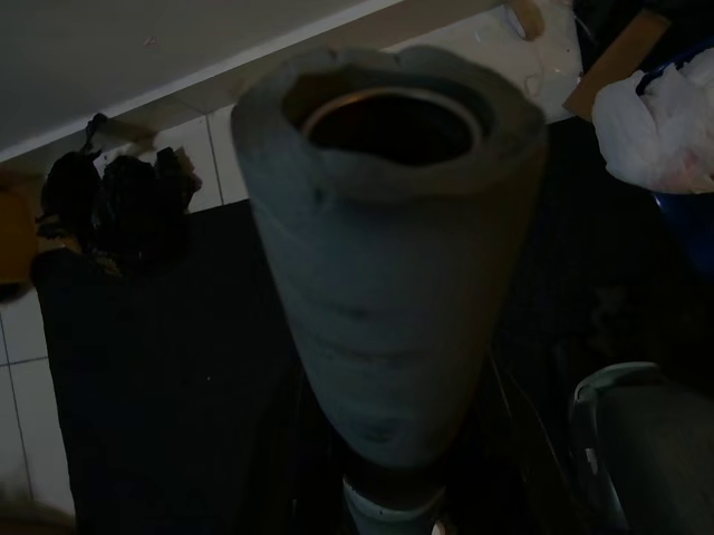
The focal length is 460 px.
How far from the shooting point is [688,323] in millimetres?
546

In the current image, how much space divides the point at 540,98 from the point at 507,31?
10.8 cm

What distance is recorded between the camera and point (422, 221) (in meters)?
0.044

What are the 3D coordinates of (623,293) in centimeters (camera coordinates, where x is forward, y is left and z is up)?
(58.0, -33.7, -3.6)

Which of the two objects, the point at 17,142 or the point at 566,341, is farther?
the point at 17,142

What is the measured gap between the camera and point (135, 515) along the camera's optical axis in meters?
0.850

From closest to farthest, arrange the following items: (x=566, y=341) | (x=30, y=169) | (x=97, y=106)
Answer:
(x=566, y=341) < (x=97, y=106) < (x=30, y=169)

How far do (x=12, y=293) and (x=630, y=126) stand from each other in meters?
1.147

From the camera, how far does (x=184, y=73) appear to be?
0.675 m

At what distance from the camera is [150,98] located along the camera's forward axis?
717mm

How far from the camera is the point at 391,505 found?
0.072 meters

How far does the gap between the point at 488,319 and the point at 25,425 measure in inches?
46.53

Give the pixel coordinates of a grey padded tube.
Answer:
(392, 279)

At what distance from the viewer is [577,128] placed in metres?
0.618

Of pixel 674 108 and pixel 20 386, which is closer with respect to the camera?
pixel 674 108

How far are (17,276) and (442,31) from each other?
2.997 ft

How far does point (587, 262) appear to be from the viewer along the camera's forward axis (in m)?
0.608

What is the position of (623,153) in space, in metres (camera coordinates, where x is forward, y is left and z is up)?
(0.499, -0.290, 0.125)
